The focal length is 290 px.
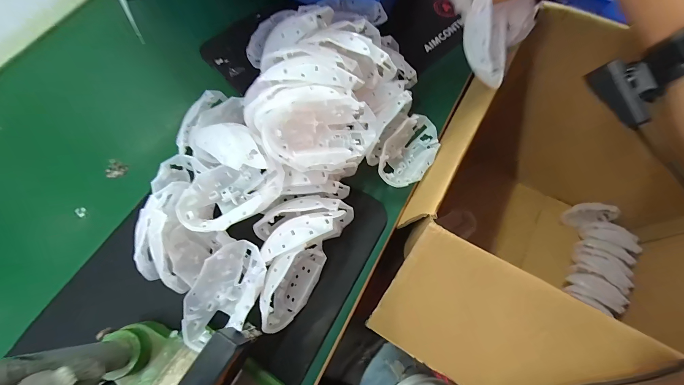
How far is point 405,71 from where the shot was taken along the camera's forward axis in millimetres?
408

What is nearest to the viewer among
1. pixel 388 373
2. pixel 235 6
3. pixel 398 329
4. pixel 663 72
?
pixel 663 72

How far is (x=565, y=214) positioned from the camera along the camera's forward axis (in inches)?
27.28

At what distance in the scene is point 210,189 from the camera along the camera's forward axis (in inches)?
13.08

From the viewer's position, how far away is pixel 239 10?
760 millimetres

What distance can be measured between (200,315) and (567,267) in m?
0.736

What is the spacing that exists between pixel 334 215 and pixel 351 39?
196 millimetres

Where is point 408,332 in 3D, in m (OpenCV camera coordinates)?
(0.088, 0.184, 0.383)

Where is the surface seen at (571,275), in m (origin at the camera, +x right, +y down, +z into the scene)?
(0.499, 0.180, 0.632)

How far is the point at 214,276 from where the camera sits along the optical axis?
32.8 cm

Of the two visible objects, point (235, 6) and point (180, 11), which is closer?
point (180, 11)

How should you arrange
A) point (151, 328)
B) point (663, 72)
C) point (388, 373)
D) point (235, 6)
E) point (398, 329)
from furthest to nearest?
point (235, 6)
point (388, 373)
point (398, 329)
point (151, 328)
point (663, 72)

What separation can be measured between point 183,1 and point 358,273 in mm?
746

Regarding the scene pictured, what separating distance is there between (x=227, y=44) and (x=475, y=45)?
1.370 ft

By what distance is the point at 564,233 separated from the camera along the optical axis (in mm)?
672

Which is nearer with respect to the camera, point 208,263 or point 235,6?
point 208,263

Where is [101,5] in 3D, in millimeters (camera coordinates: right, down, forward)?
(-486, -379, 588)

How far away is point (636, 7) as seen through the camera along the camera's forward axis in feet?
0.856

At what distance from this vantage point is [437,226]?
299 millimetres

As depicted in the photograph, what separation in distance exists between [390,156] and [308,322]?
241mm

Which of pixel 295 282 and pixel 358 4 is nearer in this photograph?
pixel 295 282

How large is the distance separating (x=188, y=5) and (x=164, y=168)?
1.892ft

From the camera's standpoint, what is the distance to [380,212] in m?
0.402
